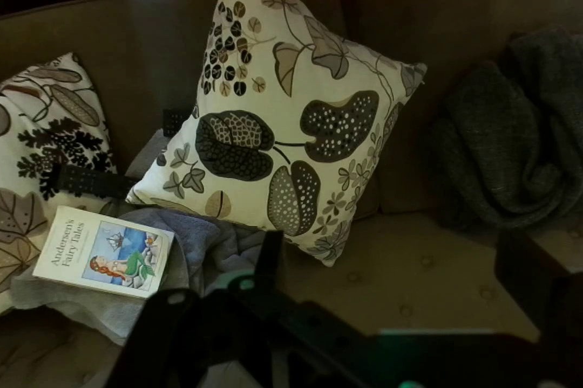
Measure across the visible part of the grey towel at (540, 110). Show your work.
True span ≈ 33.7 cm
Edges: (516, 39), (574, 208)
Apparent span = √((574 - 516)² + (208 - 39)²) = 179 px
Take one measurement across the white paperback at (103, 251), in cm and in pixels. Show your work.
True span ≈ 12.6 cm
Edges: (94, 289), (112, 218)
Apparent span = √((112 - 94)² + (289 - 218)²) = 73 px
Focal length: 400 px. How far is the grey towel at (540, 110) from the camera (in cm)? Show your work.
Depth = focal length × true span / apparent span = 400 × 33.7 / 179 = 75.3 cm
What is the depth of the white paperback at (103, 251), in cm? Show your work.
Depth = focal length × true span / apparent span = 400 × 12.6 / 73 = 69.0 cm
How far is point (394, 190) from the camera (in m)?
0.914
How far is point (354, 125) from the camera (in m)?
0.656
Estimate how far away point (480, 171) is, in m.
0.761
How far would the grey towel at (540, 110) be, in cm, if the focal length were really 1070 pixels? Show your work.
Depth = focal length × true span / apparent span = 1070 × 33.7 / 179 = 201.4 cm
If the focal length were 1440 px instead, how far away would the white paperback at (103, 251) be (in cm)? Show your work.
Depth = focal length × true span / apparent span = 1440 × 12.6 / 73 = 248.5 cm
